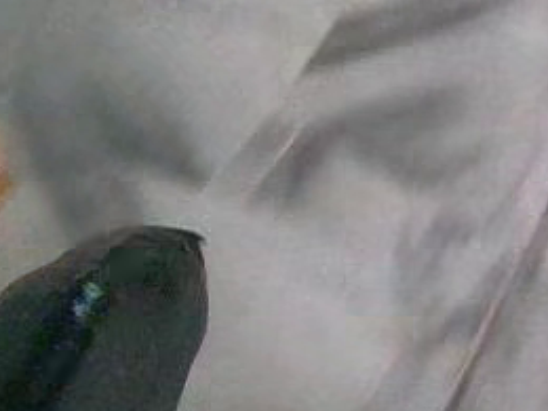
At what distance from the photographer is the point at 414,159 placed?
1.03 metres

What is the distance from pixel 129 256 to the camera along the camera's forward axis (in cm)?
8.5

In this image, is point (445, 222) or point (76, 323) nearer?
point (76, 323)

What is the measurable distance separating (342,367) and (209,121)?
365 millimetres

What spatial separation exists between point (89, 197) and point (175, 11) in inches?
12.89

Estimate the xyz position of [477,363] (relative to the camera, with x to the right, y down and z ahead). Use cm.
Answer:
(21.1, 16.4, 86.9)

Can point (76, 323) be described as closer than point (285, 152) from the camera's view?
Yes

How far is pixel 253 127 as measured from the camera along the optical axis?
1067 mm

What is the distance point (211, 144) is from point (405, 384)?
1.245 ft

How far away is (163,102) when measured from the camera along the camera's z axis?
1.09 meters

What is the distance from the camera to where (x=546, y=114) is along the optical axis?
1.07 metres

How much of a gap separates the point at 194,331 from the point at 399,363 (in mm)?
798

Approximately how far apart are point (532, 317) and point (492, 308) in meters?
0.04

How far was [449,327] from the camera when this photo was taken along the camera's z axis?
0.90m

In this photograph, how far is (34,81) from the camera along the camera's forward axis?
1119 millimetres

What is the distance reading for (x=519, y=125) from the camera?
106.1 centimetres

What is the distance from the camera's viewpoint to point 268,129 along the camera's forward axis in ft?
3.49

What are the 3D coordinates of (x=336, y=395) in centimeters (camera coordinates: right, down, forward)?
(6.3, 18.9, 85.7)

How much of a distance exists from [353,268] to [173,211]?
213mm

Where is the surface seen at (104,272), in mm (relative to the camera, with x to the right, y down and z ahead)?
(-15, 6, 80)
